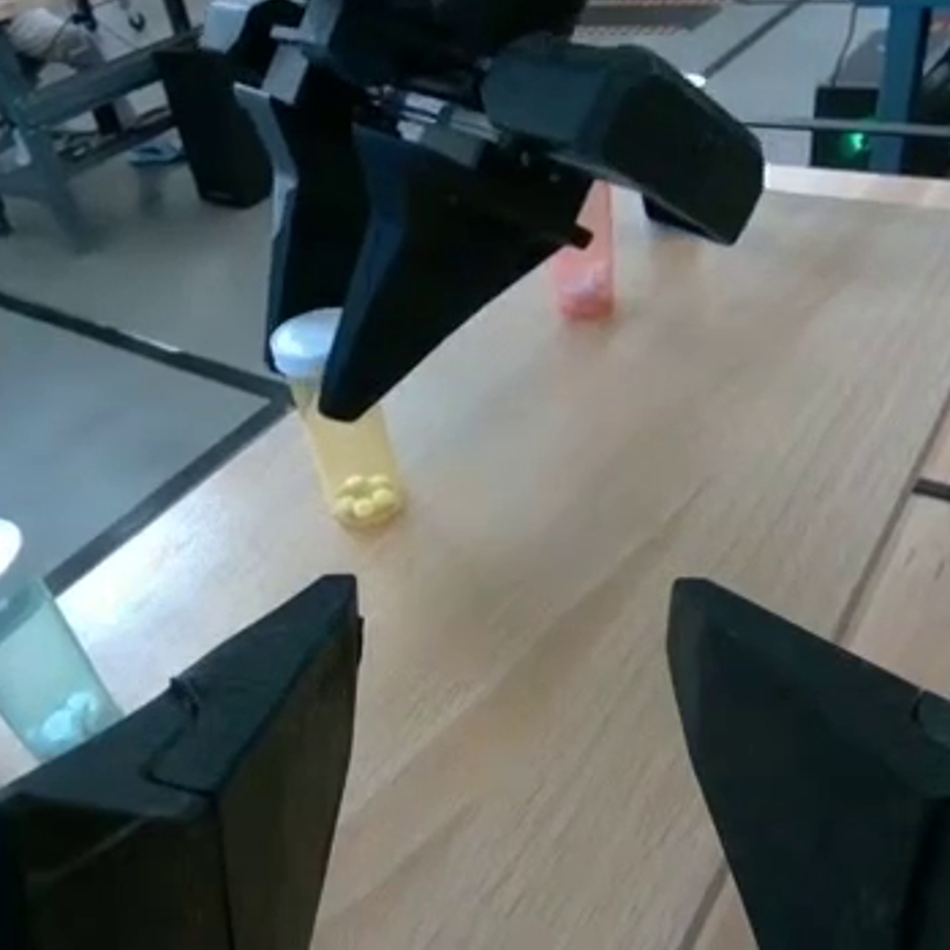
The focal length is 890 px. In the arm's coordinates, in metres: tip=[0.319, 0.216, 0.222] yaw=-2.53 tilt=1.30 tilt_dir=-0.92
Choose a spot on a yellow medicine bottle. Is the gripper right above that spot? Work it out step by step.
Yellow medicine bottle: at (355, 475)
Where the gripper would land: below the image
Offset right in the image ≈ -0.050 m
Offset up in the image ≈ 0.131 m
Image right, in the arm's axes = (cos(yaw), sin(yaw)) = (cos(-2.53), sin(-2.53)) = (-0.819, -0.574)
Image up, in the arm's axes = (-sin(yaw), cos(yaw)) = (0.574, -0.819)
Move = offset right · image right + offset up · image up = -0.050 · (-0.819, -0.574) + 0.131 · (0.574, -0.819) = (0.116, -0.079) m
Goal = tip + move = (0.319, 0.216) + (0.116, -0.079) = (0.435, 0.137) m
Length of the move = √(0.116² + (-0.079)²) = 0.140 m
Lined up (within 0.02 m)? 0.140 ≥ 0.02, so no
